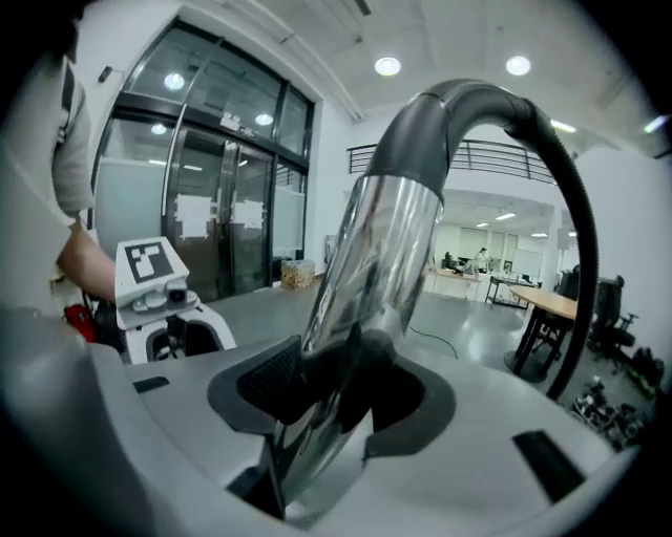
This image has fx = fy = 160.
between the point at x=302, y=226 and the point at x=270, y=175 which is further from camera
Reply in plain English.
The point at x=302, y=226, by depth.
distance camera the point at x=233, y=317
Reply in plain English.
I'd estimate 1.80 m.
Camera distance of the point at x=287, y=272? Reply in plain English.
Roughly 3.00 m.
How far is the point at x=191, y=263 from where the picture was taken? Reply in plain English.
1.78 m, roughly.
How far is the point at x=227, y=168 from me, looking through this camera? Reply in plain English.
Approximately 1.91 m.
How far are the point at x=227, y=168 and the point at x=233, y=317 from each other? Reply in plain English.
They're about 2.13 m apart.
